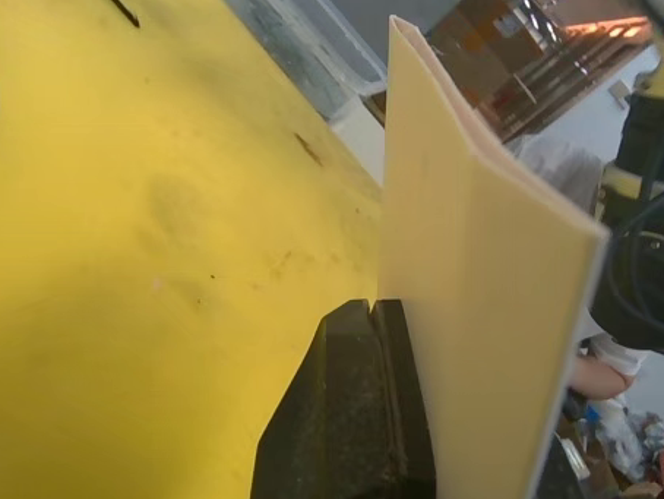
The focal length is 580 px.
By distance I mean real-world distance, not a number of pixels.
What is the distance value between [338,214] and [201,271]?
0.158 m

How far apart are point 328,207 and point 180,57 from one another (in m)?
0.122

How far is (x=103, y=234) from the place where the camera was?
7.85 inches

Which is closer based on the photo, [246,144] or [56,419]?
[56,419]

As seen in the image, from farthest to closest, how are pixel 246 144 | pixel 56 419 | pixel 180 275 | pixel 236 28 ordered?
pixel 236 28, pixel 246 144, pixel 180 275, pixel 56 419

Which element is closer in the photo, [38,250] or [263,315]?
[38,250]

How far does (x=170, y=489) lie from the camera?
15.3 centimetres

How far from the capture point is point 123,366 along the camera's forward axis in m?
0.170

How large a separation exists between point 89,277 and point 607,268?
0.280 m

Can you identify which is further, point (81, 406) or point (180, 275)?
point (180, 275)

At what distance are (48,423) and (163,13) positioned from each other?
0.289 meters

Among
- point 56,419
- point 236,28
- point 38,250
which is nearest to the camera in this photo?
point 56,419

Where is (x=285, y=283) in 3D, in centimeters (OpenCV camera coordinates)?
(-2.1, 1.6, 27.1)

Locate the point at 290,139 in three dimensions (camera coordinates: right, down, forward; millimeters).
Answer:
(-28, -73, 392)

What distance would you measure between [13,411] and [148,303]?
6.3cm

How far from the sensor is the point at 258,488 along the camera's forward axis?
0.060 m

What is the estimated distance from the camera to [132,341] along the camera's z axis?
0.585 ft

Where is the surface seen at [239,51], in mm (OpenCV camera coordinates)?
(-67, -143, 428)

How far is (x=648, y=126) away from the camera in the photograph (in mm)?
327

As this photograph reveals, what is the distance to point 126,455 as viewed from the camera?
0.493ft

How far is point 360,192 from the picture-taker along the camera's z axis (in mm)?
435

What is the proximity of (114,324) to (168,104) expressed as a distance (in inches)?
5.86

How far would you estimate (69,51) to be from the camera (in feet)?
0.832
